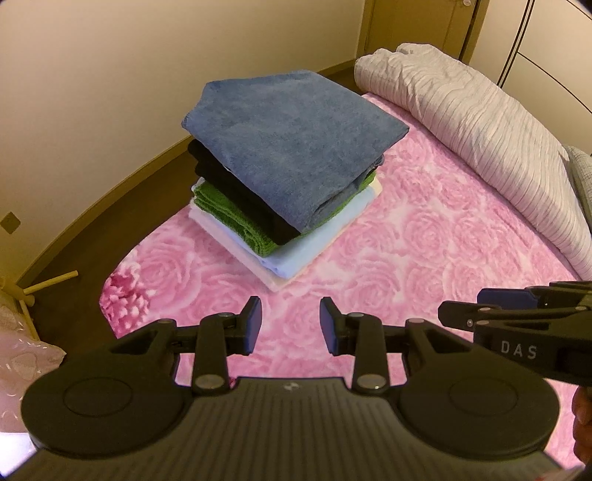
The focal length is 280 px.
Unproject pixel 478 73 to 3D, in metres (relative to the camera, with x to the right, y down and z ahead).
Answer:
(0.738, -0.662, 0.770)

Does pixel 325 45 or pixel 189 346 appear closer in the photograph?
pixel 189 346

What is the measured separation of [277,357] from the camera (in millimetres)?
388

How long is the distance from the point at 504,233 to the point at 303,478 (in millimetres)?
747

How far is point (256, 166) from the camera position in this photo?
0.303 meters

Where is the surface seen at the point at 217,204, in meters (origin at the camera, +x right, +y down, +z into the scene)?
(-0.109, -0.051, 0.391)

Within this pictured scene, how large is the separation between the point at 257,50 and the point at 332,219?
136.7 centimetres

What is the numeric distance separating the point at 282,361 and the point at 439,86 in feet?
2.631

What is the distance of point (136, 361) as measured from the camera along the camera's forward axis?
6.1 cm

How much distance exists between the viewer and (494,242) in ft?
1.772

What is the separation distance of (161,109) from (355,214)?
1.138m

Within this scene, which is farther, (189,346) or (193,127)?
(193,127)

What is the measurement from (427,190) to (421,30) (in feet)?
5.443

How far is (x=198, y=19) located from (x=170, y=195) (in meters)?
0.864

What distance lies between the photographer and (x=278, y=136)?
329 mm

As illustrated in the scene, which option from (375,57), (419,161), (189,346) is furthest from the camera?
(375,57)

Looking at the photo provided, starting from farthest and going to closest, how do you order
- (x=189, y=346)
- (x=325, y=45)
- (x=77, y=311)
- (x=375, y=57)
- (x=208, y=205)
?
(x=325, y=45) → (x=77, y=311) → (x=375, y=57) → (x=208, y=205) → (x=189, y=346)

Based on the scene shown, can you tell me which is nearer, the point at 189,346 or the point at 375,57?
the point at 189,346

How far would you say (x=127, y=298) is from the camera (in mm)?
414

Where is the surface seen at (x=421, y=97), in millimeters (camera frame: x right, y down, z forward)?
(357, -393, 633)

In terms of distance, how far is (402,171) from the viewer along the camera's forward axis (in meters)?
0.616

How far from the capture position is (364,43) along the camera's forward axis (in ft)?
5.962

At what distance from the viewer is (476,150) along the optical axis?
587mm
